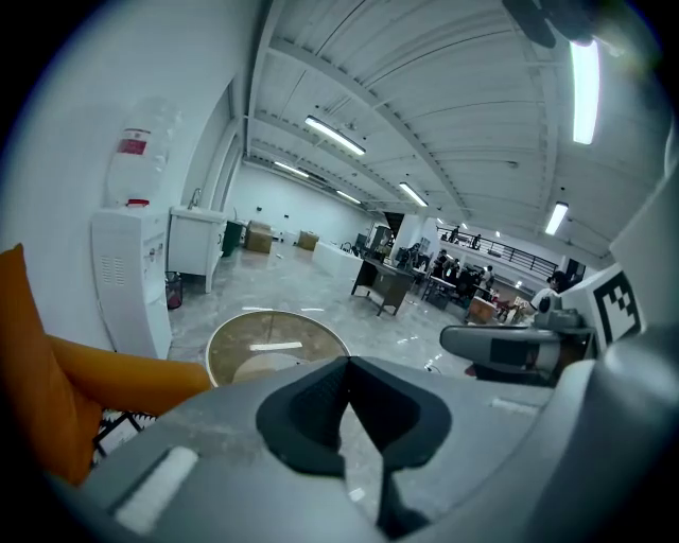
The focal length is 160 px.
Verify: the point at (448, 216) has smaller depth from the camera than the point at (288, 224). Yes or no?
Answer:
Yes
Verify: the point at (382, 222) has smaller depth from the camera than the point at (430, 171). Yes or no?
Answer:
No
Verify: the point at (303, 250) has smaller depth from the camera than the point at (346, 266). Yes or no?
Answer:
No
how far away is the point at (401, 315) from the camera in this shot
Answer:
7.9 ft
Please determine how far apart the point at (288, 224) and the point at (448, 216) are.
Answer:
15.7 ft
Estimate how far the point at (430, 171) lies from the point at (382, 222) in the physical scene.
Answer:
9.6 ft
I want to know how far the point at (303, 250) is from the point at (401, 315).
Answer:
11.5 ft
